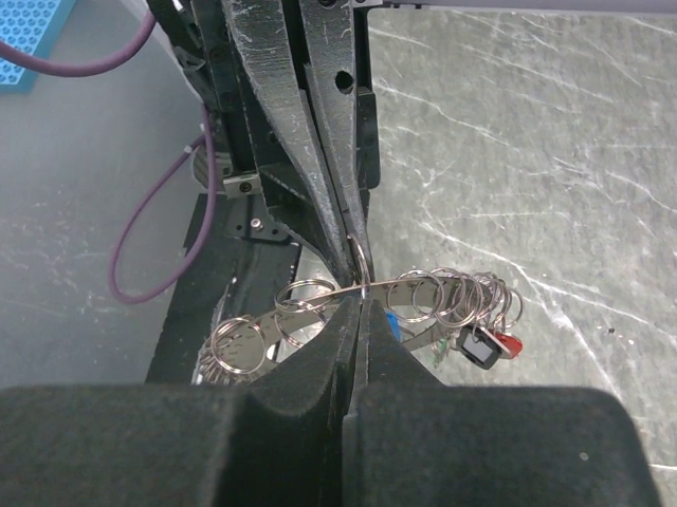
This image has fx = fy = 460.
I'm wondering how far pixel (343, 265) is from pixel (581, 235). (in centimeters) Approximately 36 cm
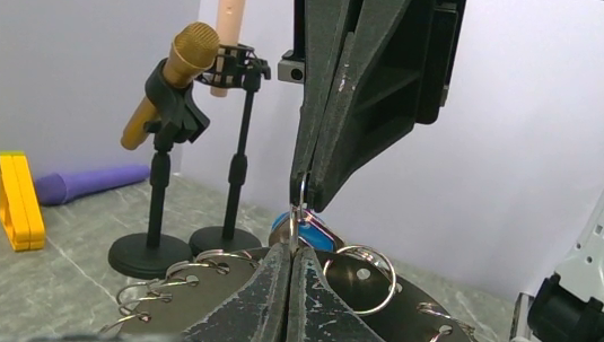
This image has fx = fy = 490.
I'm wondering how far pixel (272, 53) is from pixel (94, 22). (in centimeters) Approximately 30 cm
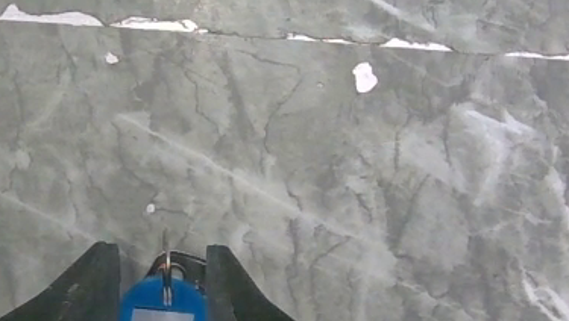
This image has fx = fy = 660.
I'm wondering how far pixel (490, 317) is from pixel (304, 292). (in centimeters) Approximately 5 cm
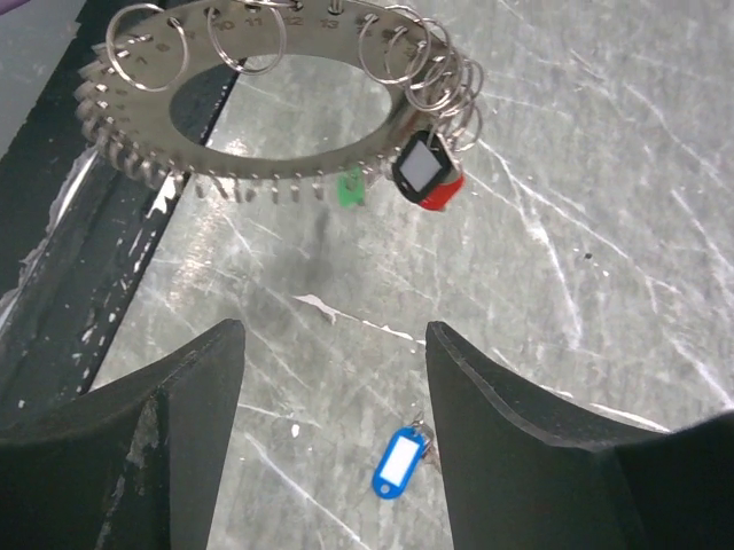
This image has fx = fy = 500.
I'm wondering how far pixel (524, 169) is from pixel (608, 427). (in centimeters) Approximately 36 cm
